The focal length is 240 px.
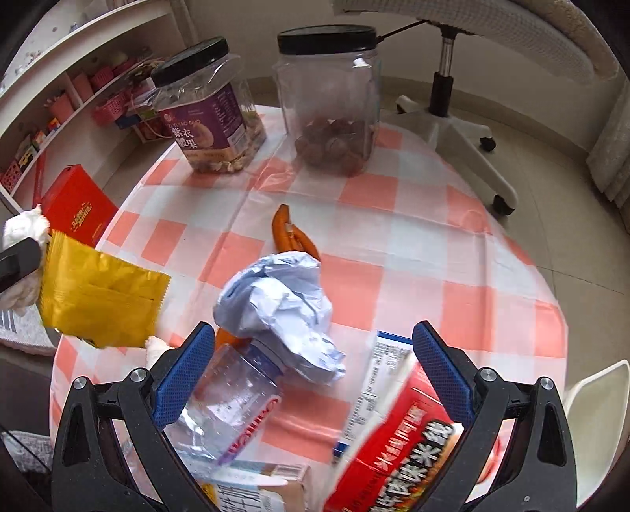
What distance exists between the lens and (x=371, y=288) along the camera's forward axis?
194 mm

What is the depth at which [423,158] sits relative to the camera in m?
0.265

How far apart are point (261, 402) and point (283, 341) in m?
0.044

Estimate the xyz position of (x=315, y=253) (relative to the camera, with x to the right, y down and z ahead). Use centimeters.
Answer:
(0.0, -0.3, 20.6)

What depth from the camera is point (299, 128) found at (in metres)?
0.229

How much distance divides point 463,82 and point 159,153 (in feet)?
4.542

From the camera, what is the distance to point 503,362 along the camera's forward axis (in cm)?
14.3

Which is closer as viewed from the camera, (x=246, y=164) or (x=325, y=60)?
(x=325, y=60)

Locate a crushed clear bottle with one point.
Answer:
(224,406)

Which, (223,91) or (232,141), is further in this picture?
(232,141)

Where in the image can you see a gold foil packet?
(98,299)

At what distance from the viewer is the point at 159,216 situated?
10.73 inches

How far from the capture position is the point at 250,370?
133 millimetres

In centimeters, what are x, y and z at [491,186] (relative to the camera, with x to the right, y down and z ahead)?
(43.9, -17.6, 47.0)

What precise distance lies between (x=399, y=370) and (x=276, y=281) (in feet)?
0.285

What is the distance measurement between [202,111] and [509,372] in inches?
14.93

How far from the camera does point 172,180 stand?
305mm

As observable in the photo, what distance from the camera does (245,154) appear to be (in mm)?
282

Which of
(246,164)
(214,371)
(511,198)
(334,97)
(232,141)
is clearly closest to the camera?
(214,371)
